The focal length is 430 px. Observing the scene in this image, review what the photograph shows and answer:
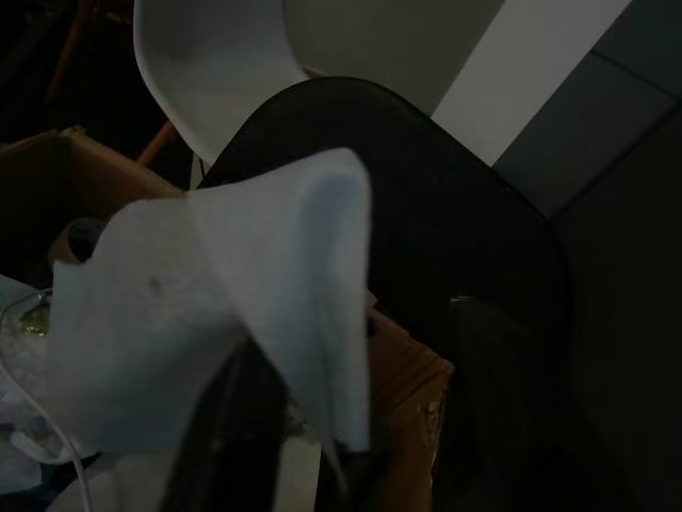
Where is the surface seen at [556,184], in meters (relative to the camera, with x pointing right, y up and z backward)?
(0.222, 0.068, -0.444)

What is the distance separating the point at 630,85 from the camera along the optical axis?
36.6 cm

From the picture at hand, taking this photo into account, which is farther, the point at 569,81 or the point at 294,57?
the point at 294,57

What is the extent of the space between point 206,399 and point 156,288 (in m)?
0.03

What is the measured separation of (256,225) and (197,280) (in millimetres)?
17

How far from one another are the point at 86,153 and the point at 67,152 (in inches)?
1.07

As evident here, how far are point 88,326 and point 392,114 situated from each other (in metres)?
0.37

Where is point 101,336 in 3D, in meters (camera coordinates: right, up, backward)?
(-0.058, -0.021, -0.104)

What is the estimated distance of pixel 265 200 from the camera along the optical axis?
0.08 metres

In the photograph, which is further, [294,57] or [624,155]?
[294,57]

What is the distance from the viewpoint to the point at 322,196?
0.255 feet

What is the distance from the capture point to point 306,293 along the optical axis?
0.08 meters

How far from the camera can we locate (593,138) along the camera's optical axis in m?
0.40

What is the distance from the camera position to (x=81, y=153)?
39.1 cm

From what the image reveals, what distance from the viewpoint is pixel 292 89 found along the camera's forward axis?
1.510ft

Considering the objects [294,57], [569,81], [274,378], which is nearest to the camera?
[274,378]

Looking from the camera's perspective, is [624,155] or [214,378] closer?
[214,378]

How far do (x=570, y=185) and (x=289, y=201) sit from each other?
442 mm

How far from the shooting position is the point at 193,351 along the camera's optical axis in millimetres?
97

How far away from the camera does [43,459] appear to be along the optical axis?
27.9 centimetres

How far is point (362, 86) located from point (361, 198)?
0.39 metres

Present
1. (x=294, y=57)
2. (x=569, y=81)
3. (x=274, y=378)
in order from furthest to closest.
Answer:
(x=294, y=57)
(x=569, y=81)
(x=274, y=378)

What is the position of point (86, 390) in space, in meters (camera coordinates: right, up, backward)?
(-0.066, -0.036, -0.112)
